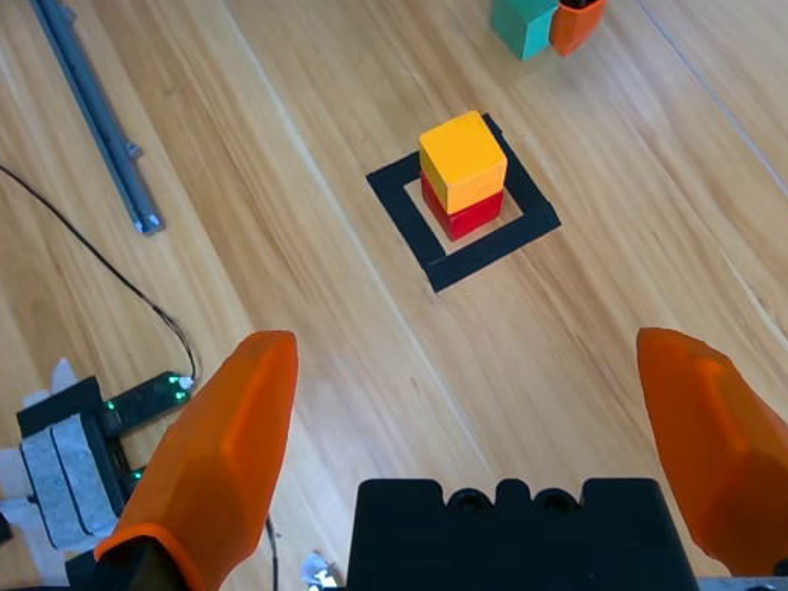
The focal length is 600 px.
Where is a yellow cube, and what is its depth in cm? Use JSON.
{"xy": [461, 153], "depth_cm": 35.1}
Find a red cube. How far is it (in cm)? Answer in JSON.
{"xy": [464, 222], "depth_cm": 39.7}
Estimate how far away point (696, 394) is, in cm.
11.8
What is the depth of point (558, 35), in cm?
36.8
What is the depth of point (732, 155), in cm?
43.1
